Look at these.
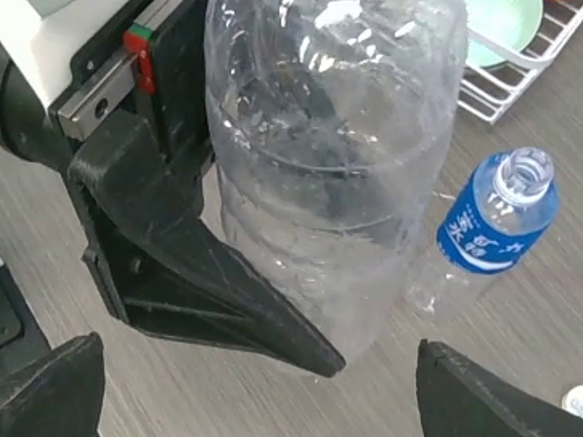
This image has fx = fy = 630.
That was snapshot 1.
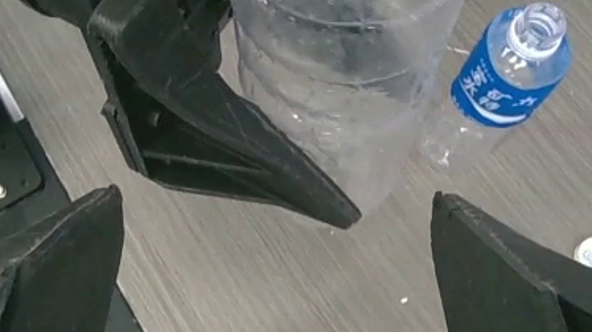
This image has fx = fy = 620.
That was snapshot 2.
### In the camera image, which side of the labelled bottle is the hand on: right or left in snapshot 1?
Left.

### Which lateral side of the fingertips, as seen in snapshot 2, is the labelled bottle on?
Right.

